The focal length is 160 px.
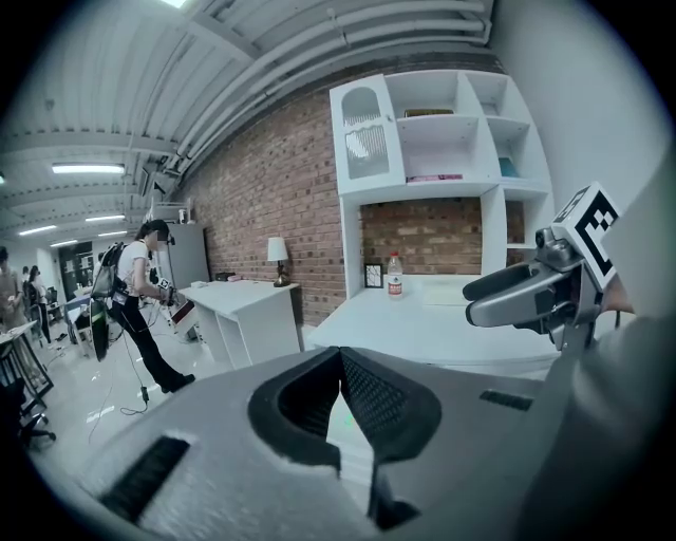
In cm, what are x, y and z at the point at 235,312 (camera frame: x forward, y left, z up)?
(76.8, 56.6, -23.3)

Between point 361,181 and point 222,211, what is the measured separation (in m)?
1.780

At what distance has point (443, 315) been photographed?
52.5 cm

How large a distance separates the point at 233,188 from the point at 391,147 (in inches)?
65.29

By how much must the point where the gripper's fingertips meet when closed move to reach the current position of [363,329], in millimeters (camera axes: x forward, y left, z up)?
(399, -76, -145)

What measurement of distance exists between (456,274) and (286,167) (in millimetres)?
1455

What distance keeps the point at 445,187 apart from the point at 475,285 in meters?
0.623

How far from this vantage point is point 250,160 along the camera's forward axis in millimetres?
1285

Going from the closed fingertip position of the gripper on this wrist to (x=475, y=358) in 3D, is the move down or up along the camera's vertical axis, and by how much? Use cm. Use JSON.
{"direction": "down", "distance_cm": 16.5}

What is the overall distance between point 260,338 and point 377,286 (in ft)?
2.668

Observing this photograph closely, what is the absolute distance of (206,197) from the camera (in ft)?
5.615

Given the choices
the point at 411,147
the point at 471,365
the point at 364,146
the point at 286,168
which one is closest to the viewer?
the point at 471,365

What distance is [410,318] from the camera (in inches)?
21.42

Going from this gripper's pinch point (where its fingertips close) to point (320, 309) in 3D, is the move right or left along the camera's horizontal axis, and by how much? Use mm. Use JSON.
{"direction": "left", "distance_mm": 153}

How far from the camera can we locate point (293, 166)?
1.118 meters

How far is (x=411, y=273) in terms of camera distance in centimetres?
93.3

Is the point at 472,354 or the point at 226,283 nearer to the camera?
the point at 472,354

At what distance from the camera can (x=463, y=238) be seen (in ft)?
2.546

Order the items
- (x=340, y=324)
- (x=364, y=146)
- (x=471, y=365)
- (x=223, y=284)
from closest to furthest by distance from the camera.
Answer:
(x=471, y=365) → (x=340, y=324) → (x=364, y=146) → (x=223, y=284)

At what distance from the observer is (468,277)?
74.0cm

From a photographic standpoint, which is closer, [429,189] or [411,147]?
[429,189]

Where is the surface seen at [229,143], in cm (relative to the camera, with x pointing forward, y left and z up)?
(139.0, 130.8, 152.3)

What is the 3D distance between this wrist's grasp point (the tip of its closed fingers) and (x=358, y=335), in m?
0.399

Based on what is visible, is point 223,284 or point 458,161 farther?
point 223,284

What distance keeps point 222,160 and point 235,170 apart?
41.1 centimetres

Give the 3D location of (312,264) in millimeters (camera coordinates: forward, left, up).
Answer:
(1204, 203, 38)

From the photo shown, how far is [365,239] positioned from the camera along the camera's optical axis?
1.006 meters
